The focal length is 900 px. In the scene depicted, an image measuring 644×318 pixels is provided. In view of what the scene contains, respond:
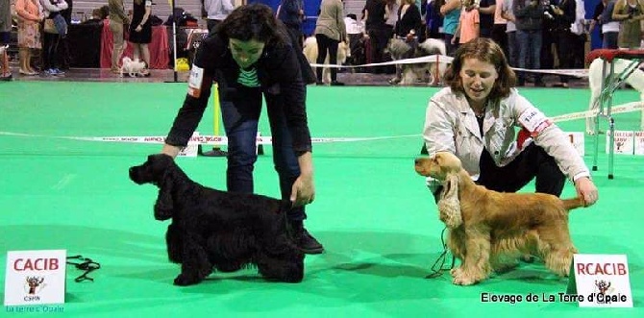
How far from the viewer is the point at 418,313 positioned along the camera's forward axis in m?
3.01

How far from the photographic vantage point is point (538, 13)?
1195 cm

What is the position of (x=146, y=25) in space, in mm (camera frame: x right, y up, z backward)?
(-2725, 2075, -13945)

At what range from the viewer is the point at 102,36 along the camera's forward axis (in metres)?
16.1

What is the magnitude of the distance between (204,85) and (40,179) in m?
2.34

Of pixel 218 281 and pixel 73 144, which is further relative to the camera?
pixel 73 144

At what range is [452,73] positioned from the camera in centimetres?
359

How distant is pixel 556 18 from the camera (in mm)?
13109

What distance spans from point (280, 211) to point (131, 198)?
183 centimetres

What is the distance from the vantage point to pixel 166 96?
11.0 metres

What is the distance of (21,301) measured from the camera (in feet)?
9.80

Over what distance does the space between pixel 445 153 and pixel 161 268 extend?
1212 mm

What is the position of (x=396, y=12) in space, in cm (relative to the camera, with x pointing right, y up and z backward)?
(117, 229, -1405)

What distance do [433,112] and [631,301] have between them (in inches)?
40.4

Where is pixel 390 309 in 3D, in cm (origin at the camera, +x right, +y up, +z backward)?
(23, -51, -305)

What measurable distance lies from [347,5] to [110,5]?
21.1 ft

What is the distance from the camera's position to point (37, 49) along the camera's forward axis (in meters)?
14.4

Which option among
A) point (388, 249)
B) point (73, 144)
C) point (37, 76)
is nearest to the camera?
point (388, 249)

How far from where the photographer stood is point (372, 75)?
16.1 metres

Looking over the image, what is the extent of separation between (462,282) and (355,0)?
53.1 feet

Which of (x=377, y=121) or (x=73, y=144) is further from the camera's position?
(x=377, y=121)

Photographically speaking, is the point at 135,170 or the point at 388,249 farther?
the point at 388,249

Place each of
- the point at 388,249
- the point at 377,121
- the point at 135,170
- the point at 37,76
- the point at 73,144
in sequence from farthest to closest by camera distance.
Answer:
1. the point at 37,76
2. the point at 377,121
3. the point at 73,144
4. the point at 388,249
5. the point at 135,170
